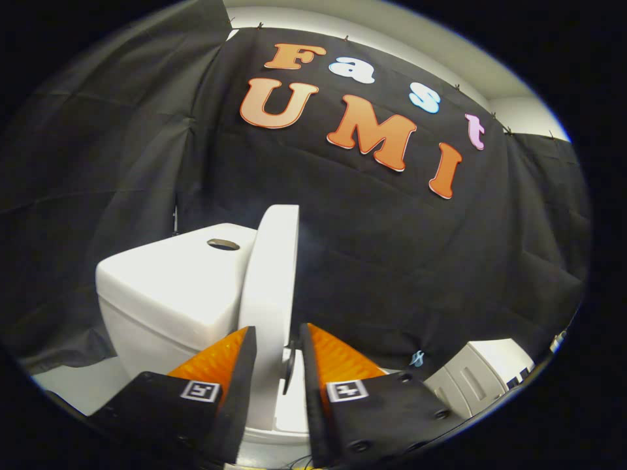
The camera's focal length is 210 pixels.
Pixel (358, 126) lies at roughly 0.924 metres from the camera.
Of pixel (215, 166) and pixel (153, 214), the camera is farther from pixel (215, 166).
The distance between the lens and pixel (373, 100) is 0.886 metres.
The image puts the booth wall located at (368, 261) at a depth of 1.075 metres.
